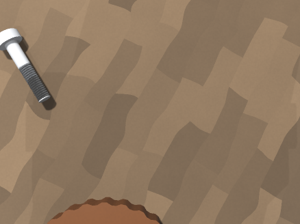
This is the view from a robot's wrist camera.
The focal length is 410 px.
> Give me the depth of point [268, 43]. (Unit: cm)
16.2
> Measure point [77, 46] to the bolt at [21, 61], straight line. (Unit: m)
0.022
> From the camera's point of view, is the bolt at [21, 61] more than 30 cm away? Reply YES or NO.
NO
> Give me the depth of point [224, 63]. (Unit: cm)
16.2
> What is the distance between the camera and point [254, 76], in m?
0.161
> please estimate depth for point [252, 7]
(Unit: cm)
16.3
